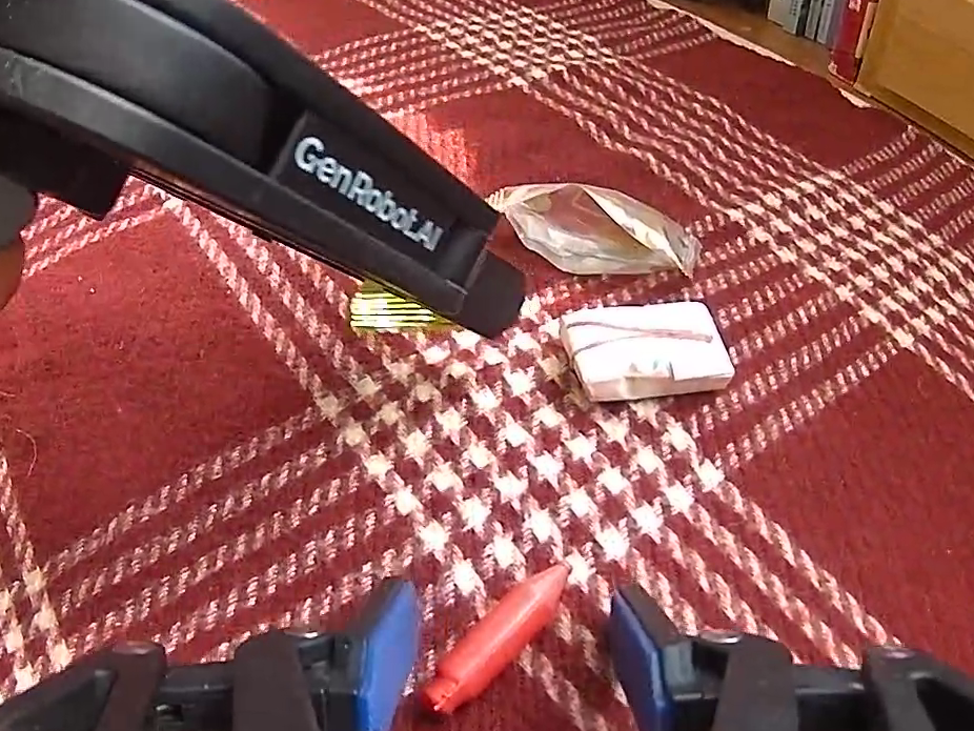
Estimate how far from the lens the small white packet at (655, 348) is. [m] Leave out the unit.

0.210

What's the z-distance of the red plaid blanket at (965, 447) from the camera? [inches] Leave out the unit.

8.2

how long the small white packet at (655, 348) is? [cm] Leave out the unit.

4.4

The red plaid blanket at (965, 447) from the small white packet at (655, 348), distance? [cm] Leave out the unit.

10.1

